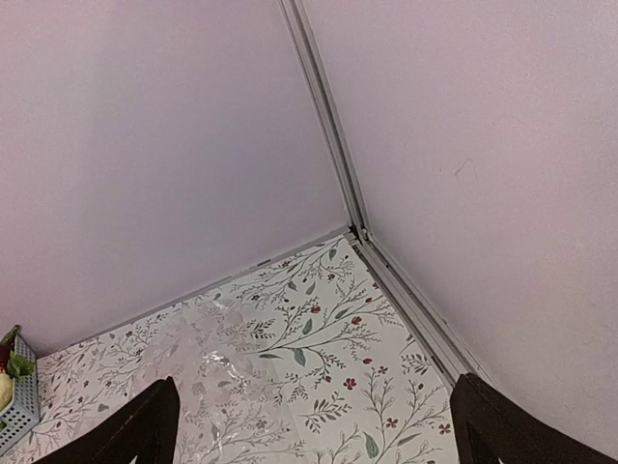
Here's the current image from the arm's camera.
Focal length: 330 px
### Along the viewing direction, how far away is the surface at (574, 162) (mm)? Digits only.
145

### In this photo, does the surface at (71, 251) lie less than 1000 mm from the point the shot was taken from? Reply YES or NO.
YES

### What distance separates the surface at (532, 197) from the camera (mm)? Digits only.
193

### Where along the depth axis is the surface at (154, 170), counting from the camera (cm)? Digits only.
54.0

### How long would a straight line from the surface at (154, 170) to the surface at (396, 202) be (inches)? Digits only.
16.4

